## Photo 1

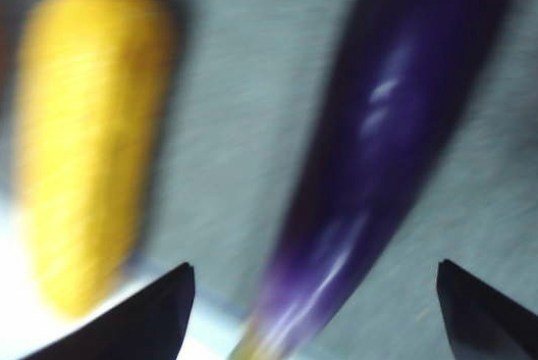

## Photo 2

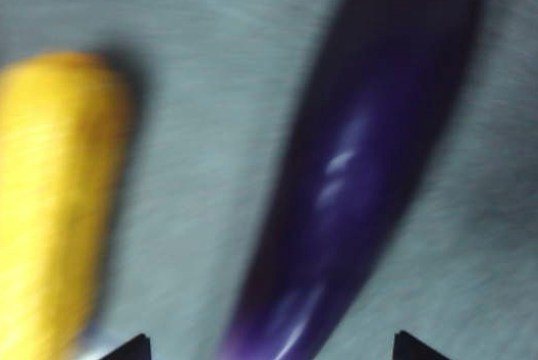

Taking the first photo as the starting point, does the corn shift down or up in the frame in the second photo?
Down.

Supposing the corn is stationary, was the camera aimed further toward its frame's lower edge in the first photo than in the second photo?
Yes.

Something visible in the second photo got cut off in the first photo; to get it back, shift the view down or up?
Up.

